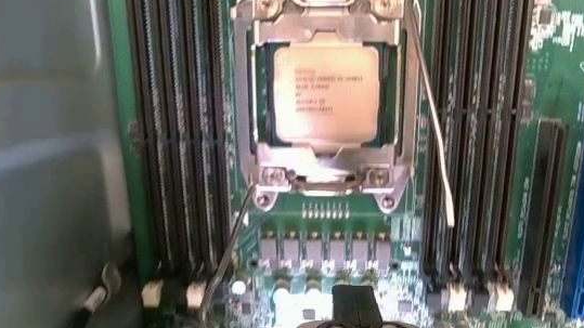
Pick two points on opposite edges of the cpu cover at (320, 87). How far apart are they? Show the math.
Physical span: about 7.6 cm
Endpoints: (235, 87), (417, 87)
Span in pixels = 417 - 235 = 182 px
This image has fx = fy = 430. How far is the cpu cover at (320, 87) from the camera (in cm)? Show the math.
Depth = focal length * physical span / span in pixels = 430 * 7.6 / 182 = 18.0 cm
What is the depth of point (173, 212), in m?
0.195
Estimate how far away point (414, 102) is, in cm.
17.7
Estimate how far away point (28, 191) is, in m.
0.138
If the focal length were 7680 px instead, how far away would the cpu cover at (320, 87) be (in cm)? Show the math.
Depth = focal length * physical span / span in pixels = 7680 * 7.6 / 182 = 320.7 cm
